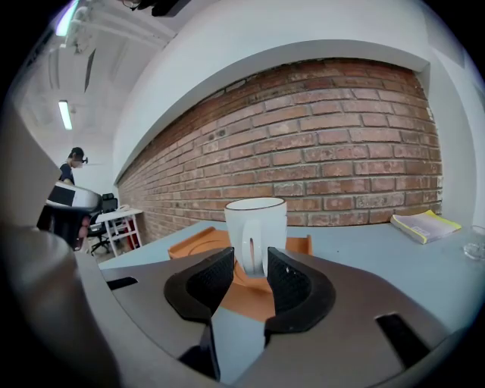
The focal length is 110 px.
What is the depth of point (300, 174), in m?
0.380
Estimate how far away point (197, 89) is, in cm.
41.2
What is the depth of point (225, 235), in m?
0.251
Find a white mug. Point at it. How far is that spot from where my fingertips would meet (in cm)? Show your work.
Where the fingertips would meet: pixel (238, 246), depth: about 10.7 cm
White mug: pixel (256, 221), depth: about 10.9 cm
Ahead = object depth - fingertip depth = 10.9 - 10.7 = 0.2 cm
Right of the fingertips: about 1.8 cm
Down from the fingertips: about -2.5 cm
Total distance = sqrt(ahead^2 + right^2 + down^2) = sqrt(0.2^2 + 1.8^2 + (-2.5)^2) = 3.1 cm
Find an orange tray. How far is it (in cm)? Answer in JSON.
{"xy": [248, 297], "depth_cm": 10.2}
